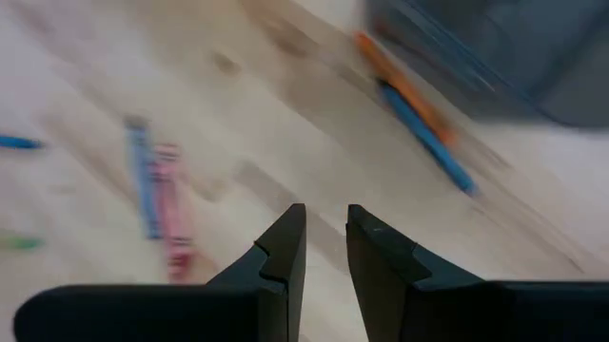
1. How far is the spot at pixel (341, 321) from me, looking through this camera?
20.6 centimeters
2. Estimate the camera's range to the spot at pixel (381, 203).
19.9 centimeters
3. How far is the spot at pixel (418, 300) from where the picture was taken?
5.8 centimeters
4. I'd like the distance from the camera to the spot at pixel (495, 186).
18.6 centimeters
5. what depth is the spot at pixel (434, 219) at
19.3 centimeters
